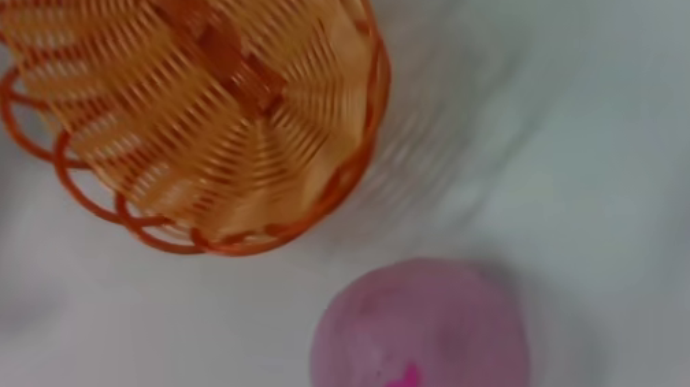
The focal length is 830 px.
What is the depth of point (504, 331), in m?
0.24
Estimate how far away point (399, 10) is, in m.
0.29
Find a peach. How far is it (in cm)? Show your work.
Position in the image: (419, 353)
Edges: (312, 346), (529, 346)
Size in the image = 529 - 312 = 217 px
True size: about 6.5 cm
Distance = focal length * true size / size in the image = 830 * 6.5 / 217 = 24.9 cm
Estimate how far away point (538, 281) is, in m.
0.26
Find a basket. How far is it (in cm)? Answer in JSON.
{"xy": [180, 49], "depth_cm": 30.2}
